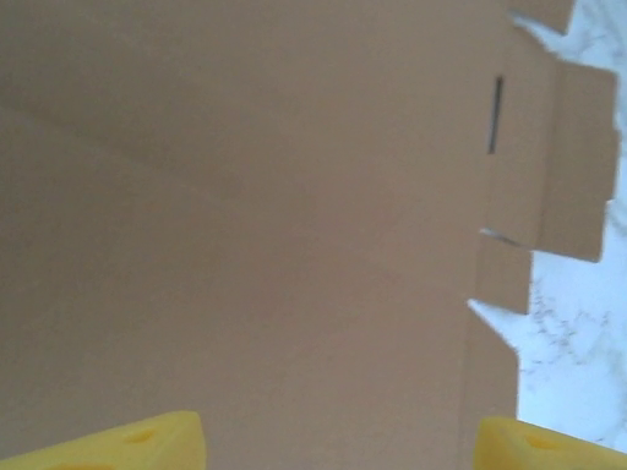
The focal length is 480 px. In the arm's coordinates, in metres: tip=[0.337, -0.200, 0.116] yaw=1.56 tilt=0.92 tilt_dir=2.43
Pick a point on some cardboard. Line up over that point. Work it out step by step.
Cardboard: at (219, 202)
Going straight down, the gripper lands at: (159, 399)
Error right in the image ~ 0.019 m
Error up in the image ~ 0.077 m
Image right, in the arm's axes = (cos(yaw), sin(yaw)) = (cos(1.56), sin(1.56)) = (0.011, 1.000)
Image up, in the arm's axes = (-sin(yaw), cos(yaw)) = (-1.000, 0.011)
Move = error right * image right + error up * image up = 0.019 * (0.011, 1.000) + 0.077 * (-1.000, 0.011) = (-0.077, 0.020) m
Goal = tip + move = (0.337, -0.200) + (-0.077, 0.020) = (0.260, -0.180) m
Length of the move = sqrt((-0.077)**2 + 0.020**2) = 0.080 m
Lined up before the move (within 0.02 m)? 0.080 >= 0.02, so no
